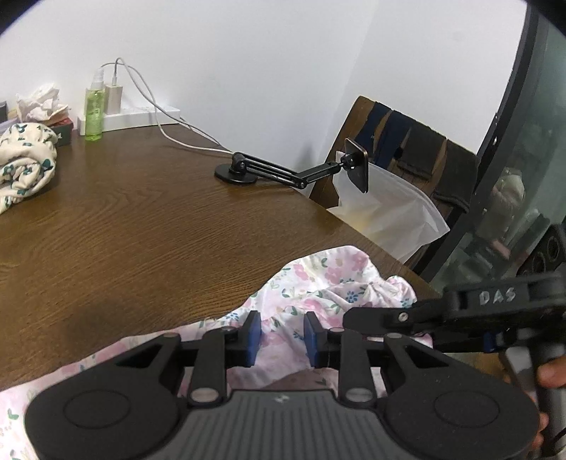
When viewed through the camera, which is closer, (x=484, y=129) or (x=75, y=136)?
(x=75, y=136)

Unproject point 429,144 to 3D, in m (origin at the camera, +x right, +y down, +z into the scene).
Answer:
(0.399, -0.305, 0.594)

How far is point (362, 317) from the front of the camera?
156 mm

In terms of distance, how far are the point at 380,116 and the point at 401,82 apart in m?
0.331

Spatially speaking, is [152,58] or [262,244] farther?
[152,58]

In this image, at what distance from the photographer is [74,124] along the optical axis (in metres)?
0.341

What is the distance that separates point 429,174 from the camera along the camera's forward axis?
600 mm

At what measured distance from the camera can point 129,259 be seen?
0.183 m

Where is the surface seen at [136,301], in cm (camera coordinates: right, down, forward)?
(-10.0, 3.1, 15.9)

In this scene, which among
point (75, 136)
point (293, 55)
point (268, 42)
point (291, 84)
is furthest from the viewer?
point (291, 84)

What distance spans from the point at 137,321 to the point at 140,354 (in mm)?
86

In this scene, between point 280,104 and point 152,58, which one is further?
point 280,104

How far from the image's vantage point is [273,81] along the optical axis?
65.6cm

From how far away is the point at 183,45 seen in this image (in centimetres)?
40.7

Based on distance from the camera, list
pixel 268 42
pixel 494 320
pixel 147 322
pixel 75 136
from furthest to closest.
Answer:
pixel 268 42 → pixel 75 136 → pixel 147 322 → pixel 494 320

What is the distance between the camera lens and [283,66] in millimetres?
638

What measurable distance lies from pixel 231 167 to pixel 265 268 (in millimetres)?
182

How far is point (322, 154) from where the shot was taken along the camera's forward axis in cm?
108.4

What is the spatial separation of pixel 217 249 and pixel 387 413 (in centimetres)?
19.8

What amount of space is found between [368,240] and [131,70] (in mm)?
546

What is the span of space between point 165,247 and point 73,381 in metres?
0.166

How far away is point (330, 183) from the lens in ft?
2.201

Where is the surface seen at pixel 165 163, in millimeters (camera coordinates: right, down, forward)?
(-164, -129, 327)
